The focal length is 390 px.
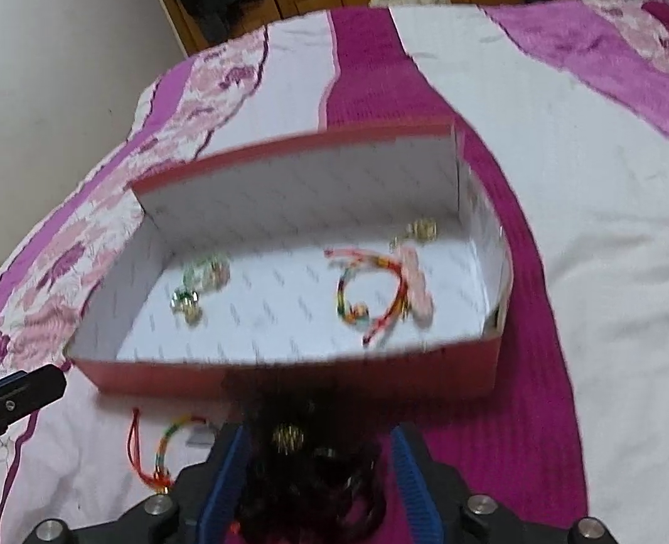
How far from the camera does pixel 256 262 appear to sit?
0.990 ft

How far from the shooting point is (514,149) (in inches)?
13.58

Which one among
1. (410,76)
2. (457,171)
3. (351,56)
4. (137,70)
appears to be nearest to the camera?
(457,171)

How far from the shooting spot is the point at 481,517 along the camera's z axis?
2.46 inches

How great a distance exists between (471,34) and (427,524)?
1070 millimetres

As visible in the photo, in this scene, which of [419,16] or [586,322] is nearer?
[586,322]

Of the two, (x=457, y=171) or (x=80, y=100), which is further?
(x=80, y=100)

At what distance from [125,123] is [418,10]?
1.913 m

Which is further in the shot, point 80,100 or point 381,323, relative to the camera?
point 80,100

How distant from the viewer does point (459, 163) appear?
0.826ft

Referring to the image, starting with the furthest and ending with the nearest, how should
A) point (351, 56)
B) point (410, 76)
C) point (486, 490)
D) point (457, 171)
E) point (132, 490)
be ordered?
point (351, 56), point (410, 76), point (457, 171), point (132, 490), point (486, 490)

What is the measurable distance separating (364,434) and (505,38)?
1.000m

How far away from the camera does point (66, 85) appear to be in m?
1.575

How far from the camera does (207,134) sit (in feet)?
2.120

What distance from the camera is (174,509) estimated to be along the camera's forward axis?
0.211 ft

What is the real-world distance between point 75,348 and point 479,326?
26.4cm

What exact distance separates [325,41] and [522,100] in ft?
2.305

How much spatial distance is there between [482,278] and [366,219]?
111 mm

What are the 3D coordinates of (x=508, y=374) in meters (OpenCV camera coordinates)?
(0.090, 0.049, 0.179)

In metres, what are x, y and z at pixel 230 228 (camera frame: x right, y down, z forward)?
(-0.090, -0.040, 0.328)

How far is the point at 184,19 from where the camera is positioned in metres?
2.501

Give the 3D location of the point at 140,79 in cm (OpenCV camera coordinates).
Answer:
(-129.4, -139.5, 219.5)

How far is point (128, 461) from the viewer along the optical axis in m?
0.189
